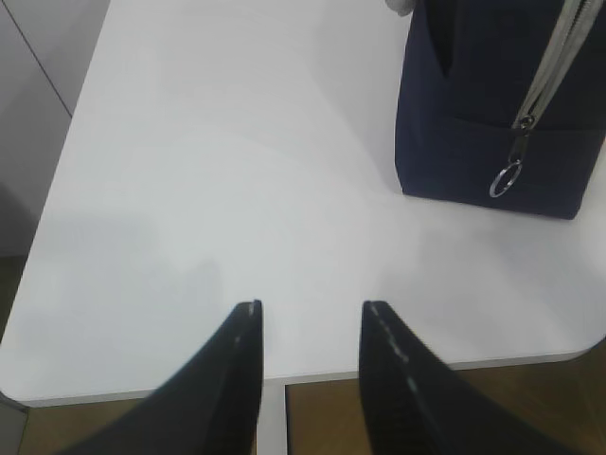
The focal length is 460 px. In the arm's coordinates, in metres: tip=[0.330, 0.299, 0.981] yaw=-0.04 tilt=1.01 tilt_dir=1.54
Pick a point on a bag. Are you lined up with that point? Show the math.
Bag: at (483, 105)
Where the gripper would land if it went straight down: below the picture
Offset right in the picture: about 0.118 m
Offset up in the picture: about 0.206 m
Picture right, in the arm's axes = (cos(yaw), sin(yaw)) = (cos(-0.04), sin(-0.04)) = (0.999, -0.040)
Picture up, in the arm's axes = (-sin(yaw), cos(yaw)) = (0.040, 0.999)
Move = offset right * picture right + offset up * picture up = 0.118 * (0.999, -0.040) + 0.206 * (0.040, 0.999) = (0.126, 0.201) m
Target = tip + move = (0.330, 0.299) + (0.126, 0.201) = (0.456, 0.500) m
Distance to move = sqrt(0.126^2 + 0.201^2) = 0.237 m
Lined up (within 0.02 m)? 0.237 >= 0.02, so no
